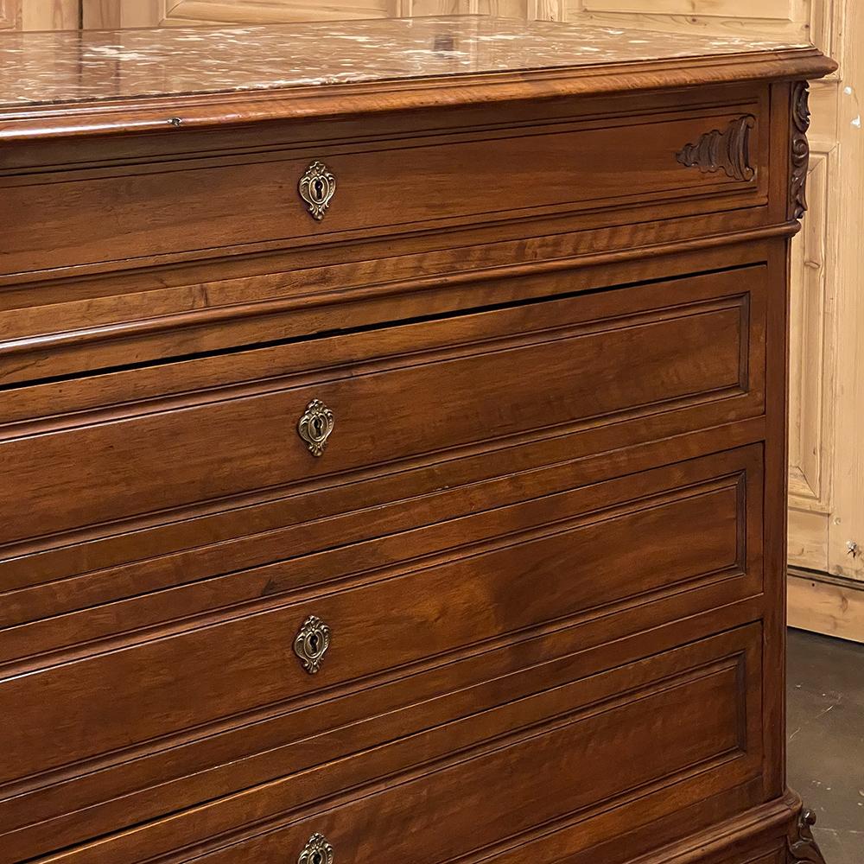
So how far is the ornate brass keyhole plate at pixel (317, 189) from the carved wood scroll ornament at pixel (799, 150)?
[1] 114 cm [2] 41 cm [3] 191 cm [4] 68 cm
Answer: 4
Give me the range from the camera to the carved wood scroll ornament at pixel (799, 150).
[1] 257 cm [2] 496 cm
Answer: 1
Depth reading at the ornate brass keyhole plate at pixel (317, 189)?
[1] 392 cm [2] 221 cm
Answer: 2
